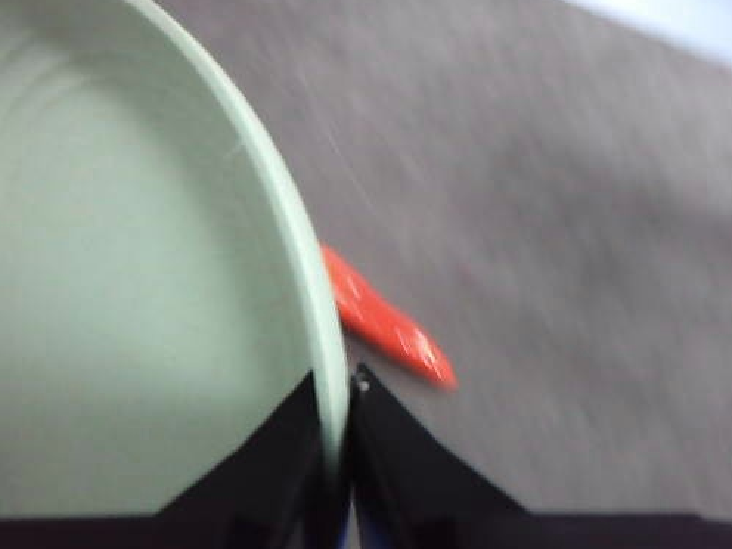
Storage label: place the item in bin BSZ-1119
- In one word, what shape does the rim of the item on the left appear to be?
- Round
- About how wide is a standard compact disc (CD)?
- A standard CD is about 12 centimetres across.
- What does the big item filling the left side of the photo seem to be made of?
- It seems to be made of smooth plastic.
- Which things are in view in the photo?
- Pale green dish, shiny red object, black gripper, grey surface
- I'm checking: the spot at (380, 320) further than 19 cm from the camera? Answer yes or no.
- Yes
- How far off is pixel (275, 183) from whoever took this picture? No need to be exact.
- Around 11 cm
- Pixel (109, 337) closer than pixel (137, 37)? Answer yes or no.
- No
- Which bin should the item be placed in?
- The item should be placed in bin BSZ-1119.
